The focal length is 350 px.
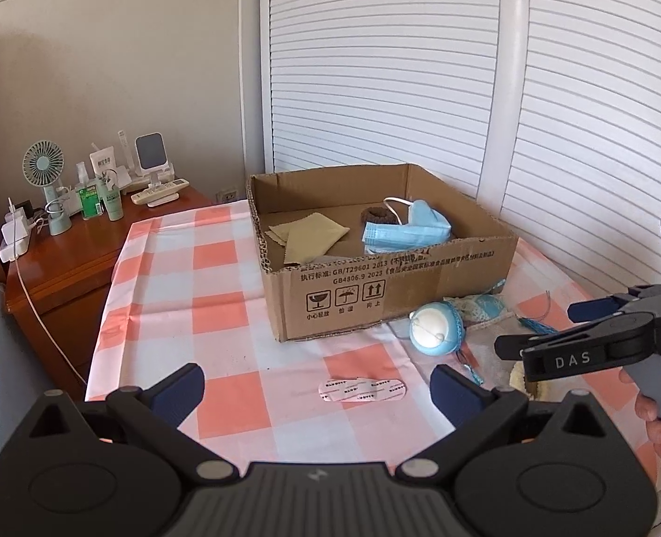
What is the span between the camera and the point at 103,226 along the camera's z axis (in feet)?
1.995

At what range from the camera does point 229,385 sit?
262mm

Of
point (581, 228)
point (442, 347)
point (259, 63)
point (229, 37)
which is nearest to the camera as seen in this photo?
point (442, 347)

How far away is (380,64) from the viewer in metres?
0.652

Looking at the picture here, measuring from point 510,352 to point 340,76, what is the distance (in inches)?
29.49

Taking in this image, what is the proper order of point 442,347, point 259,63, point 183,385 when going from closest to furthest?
1. point 183,385
2. point 442,347
3. point 259,63

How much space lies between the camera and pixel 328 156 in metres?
0.895

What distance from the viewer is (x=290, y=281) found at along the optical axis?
26.2 centimetres

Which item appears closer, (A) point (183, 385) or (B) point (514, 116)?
(A) point (183, 385)

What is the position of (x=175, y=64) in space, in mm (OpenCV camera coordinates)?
(-429, -582, 792)

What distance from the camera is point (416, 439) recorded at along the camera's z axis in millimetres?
223

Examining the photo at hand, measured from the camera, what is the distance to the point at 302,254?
370mm

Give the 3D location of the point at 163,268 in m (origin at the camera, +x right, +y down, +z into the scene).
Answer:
(-0.203, -0.002, 0.391)

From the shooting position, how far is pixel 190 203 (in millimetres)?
695

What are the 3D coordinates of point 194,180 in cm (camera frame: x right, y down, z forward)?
(-42.4, -28.0, 101.9)

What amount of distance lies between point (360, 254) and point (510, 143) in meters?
0.339

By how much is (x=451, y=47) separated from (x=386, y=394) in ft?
1.949

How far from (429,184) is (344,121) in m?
0.417

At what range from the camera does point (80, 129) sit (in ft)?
2.265

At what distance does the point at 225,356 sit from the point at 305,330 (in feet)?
0.245

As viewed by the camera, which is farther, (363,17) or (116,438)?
(363,17)

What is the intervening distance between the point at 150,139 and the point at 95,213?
20.5 centimetres

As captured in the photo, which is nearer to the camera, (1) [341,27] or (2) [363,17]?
(2) [363,17]
